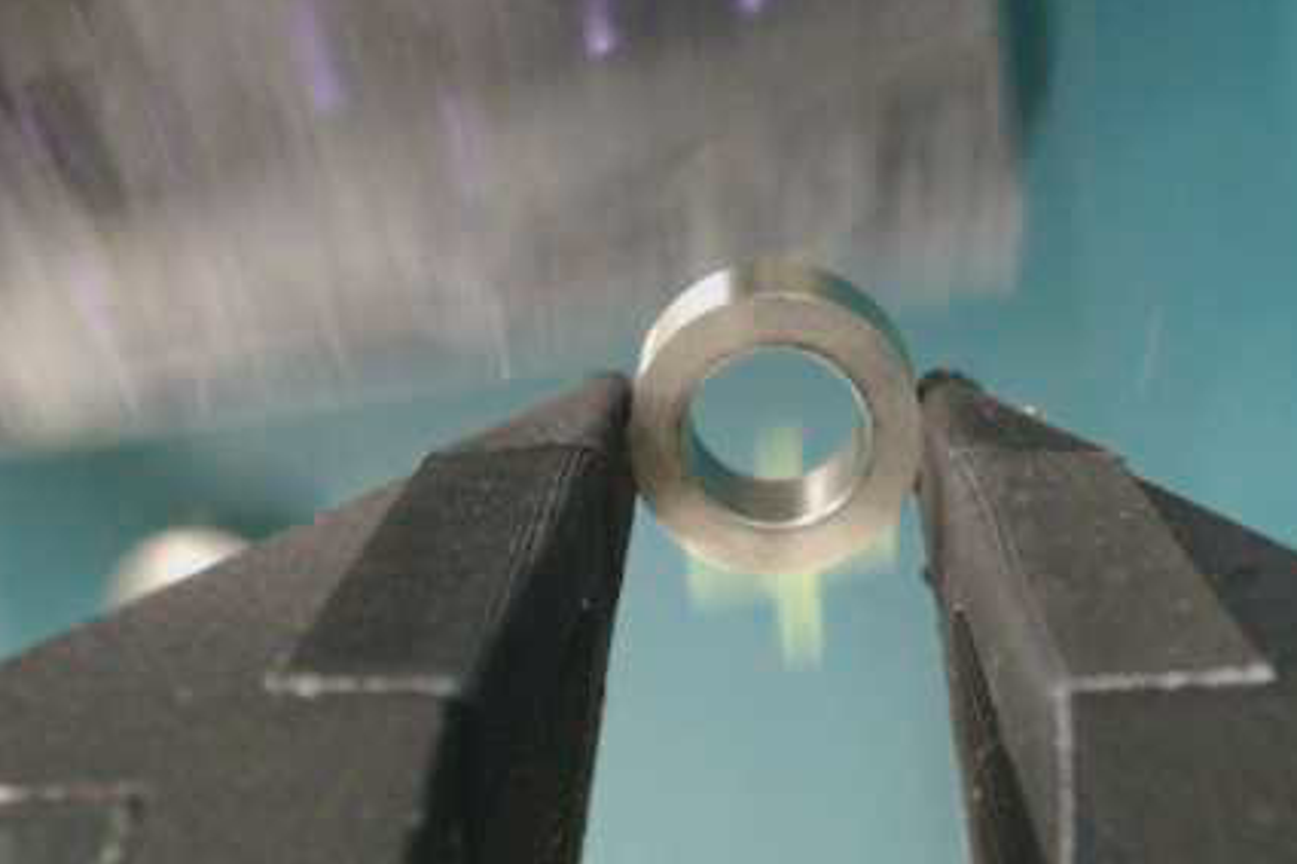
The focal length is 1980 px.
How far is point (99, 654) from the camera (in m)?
0.093
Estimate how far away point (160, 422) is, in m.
0.246
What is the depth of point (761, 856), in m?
0.265
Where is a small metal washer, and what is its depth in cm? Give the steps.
Pixel: (764, 526)
Edge pixels: (773, 261), (773, 572)
Apparent size = 572 − 261 = 311 px
Real size ≈ 2.6 cm
Depth = focal length × real size ÷ apparent size = 1980 × 2.6 ÷ 311 = 16.6 cm
